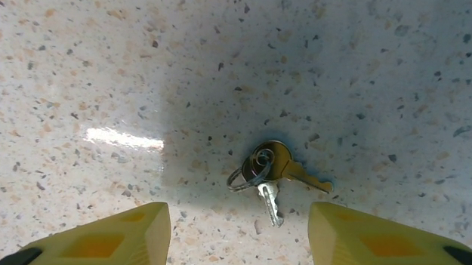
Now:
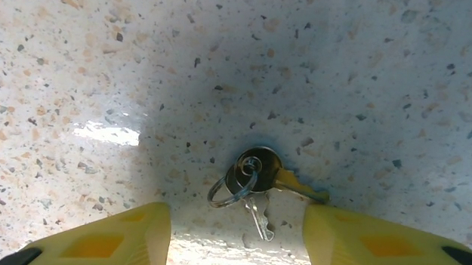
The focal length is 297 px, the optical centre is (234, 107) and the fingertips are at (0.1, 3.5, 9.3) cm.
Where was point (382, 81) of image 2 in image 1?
[379, 85]
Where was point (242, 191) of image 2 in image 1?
[256, 178]
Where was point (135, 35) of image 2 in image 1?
[168, 42]
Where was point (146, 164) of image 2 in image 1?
[171, 155]
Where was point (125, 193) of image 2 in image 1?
[151, 181]
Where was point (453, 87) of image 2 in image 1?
[440, 91]
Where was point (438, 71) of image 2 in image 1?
[426, 77]
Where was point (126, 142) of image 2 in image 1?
[155, 135]
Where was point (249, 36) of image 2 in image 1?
[266, 45]
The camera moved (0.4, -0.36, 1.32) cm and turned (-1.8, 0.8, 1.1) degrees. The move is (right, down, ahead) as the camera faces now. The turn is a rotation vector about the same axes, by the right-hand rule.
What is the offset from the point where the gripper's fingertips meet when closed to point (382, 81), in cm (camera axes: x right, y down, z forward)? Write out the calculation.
Same point in image 1: (379, 85)
Lens distortion: small
Without the rotation = (379, 85) rotated by (1.8, -0.8, -1.1) degrees = (374, 73)
Shift in x = 374 - 382 = -8 px, too small to triangulate
Estimated depth: about 7.6 cm
Right of the camera = (x - centre x) * depth / focal length = (382 - 234) * 7.6 / 297 = 3.8 cm
Down from the camera = (y - centre y) * depth / focal length = (81 - 107) * 7.6 / 297 = -0.7 cm
From the fingertips = (right, down, depth) - fingertips = (3.8, -0.7, 7.6) - (0.1, 3.5, 9.3) = (3.7, -4.2, -1.7) cm
Would the fingertips close on that exact spot? no
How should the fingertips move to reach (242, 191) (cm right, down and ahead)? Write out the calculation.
Same point in image 1: (256, 178)
Lens distortion: small
Without the rotation = (256, 178) rotated by (1.8, -0.8, -1.1) degrees = (253, 168)
Shift in y = 168 - 191 = -23 px
Pixels from centre = 168 - 107 = 61 px
Depth = (focal length * move down - pixels from centre * move ahead) / shift = (297 * (-0.36) - 61 * 1.32) / (-23) = (-106.92 - 80.52) / (-23) = -187.44 / (-23) = 8.1 cm
Right of the camera = (x - centre x) * depth / focal length = (242 - 234) * 8.1 / 297 = 0.2 cm
Down from the camera = (y - centre y) * depth / focal length = (191 - 107) * 8.1 / 297 = 2.3 cm
From the fingertips = (right, down, depth) - fingertips = (0.2, 2.3, 8.1) - (0.1, 3.5, 9.3) = (0.1, -1.2, -1.2) cm
Would the fingertips close on that exact spot? maybe
